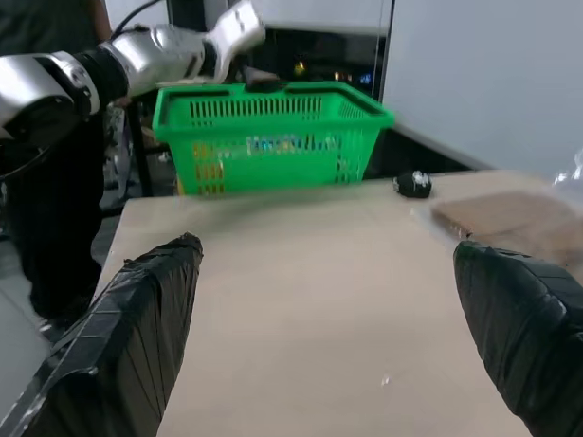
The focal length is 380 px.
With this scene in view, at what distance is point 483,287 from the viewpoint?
0.277 ft

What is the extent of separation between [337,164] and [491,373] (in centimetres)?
59.4

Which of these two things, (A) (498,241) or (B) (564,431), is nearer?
(B) (564,431)

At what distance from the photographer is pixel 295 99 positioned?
2.716 feet

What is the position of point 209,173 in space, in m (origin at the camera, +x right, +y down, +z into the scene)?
(-0.136, -0.075, 0.626)

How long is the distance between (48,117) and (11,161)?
0.228ft

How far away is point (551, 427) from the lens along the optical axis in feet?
0.211

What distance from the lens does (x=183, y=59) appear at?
0.431m

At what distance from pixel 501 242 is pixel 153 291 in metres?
0.462

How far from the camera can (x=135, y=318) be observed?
0.204ft

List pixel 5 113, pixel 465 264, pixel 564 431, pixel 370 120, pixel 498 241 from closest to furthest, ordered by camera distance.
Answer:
pixel 564 431 < pixel 465 264 < pixel 5 113 < pixel 498 241 < pixel 370 120

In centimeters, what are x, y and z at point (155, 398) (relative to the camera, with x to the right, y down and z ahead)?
(-2.5, 3.4, 6.9)

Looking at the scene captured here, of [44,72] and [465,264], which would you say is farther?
[44,72]

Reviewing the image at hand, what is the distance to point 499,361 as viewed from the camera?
0.256 ft

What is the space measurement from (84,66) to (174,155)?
253mm

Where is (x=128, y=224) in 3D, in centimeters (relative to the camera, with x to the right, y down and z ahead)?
(-24.1, 0.8, 54.8)

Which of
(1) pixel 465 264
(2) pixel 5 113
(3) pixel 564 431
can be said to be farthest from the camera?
(2) pixel 5 113

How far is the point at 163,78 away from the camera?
42.1 centimetres

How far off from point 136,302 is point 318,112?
832 millimetres

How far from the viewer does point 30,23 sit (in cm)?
89.0

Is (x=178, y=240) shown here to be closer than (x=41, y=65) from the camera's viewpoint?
Yes

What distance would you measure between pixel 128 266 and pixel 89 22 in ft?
3.664

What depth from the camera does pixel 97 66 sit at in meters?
0.355
